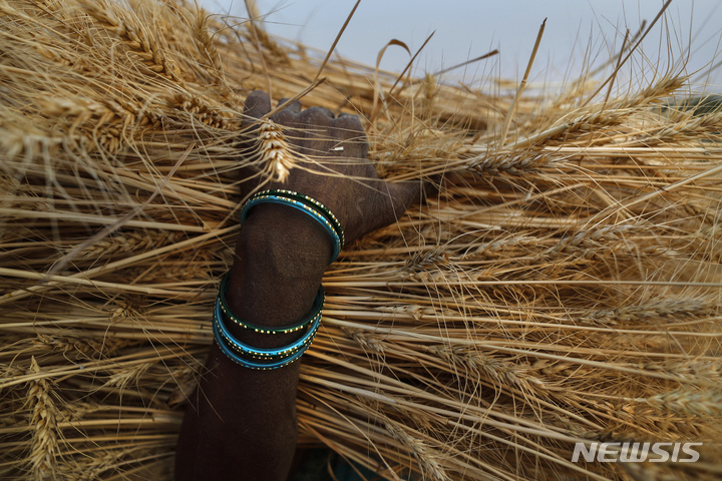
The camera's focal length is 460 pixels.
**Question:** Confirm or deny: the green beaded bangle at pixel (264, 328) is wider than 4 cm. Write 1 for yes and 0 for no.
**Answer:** 1

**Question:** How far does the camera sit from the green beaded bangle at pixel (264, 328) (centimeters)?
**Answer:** 29.0

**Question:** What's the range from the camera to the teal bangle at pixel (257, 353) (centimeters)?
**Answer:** 29.0

